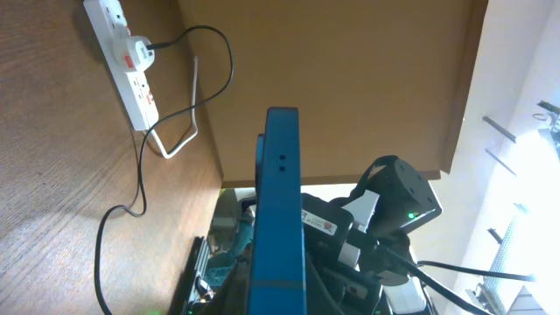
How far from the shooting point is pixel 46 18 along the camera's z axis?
13.10 inches

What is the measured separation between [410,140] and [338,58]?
0.372m

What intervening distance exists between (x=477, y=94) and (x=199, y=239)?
9.128 feet

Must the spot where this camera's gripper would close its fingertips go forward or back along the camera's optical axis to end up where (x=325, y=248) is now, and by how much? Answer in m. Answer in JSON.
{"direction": "forward", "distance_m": 0.107}

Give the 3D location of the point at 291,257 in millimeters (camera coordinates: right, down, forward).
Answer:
(3, 24, 69)

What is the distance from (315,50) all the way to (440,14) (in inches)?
13.22

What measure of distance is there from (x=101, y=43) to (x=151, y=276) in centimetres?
39.5

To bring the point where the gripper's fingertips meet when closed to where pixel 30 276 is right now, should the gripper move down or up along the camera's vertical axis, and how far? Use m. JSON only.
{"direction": "down", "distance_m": 0.086}

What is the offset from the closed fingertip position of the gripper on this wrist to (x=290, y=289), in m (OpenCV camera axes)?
(0.003, -0.004, -0.032)

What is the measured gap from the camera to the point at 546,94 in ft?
7.490

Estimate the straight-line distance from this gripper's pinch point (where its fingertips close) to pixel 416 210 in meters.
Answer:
0.188

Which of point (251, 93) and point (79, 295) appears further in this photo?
point (251, 93)

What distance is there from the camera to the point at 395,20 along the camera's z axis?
75.2 centimetres

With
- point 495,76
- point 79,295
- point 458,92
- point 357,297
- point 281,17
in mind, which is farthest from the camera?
point 495,76

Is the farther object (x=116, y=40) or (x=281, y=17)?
(x=281, y=17)

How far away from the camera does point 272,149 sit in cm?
9.5

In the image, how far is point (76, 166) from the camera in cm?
35.7

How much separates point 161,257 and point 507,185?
3170 millimetres

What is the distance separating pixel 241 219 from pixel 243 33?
2247 mm

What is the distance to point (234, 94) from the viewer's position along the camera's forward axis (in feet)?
2.889

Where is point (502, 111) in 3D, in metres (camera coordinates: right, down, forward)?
(2.051, -0.431, 2.595)

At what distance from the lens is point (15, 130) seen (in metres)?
0.282

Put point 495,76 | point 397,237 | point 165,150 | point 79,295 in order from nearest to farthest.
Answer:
1. point 397,237
2. point 79,295
3. point 165,150
4. point 495,76

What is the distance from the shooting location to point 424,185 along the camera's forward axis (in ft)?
0.873

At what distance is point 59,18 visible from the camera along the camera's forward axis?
35.0 centimetres

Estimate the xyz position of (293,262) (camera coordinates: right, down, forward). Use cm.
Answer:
(0.3, 2.5, 6.8)

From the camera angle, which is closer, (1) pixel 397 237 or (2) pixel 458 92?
(1) pixel 397 237
